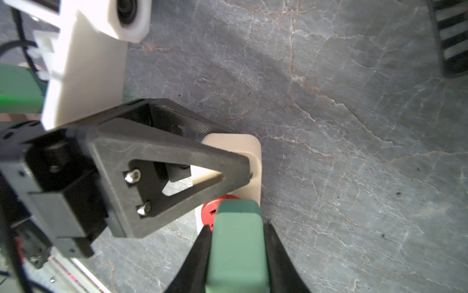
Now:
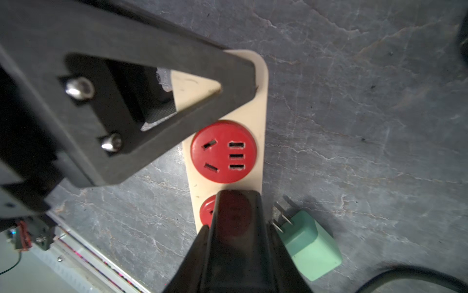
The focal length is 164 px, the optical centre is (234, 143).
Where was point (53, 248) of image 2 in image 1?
[46, 267]
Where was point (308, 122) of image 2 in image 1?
[333, 209]
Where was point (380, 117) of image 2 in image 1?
[401, 220]
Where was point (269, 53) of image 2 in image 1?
[305, 142]
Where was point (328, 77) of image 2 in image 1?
[358, 175]
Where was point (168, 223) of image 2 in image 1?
[176, 269]
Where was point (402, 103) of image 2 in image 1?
[423, 213]
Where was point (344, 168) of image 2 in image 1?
[360, 257]
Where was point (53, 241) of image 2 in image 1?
[47, 260]
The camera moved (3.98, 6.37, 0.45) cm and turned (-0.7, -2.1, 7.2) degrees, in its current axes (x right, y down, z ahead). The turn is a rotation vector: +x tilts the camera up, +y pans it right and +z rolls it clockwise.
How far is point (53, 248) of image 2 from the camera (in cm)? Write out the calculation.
Match in image 1: (46, 267)
Lens distortion: small, but non-square pixels can throw off triangulation
Depth by eye ~ 30.9 cm
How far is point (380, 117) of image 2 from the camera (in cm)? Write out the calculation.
Match in image 1: (401, 220)
Lens distortion: small, but non-square pixels can throw off triangulation
Depth by eye ~ 13.8 cm
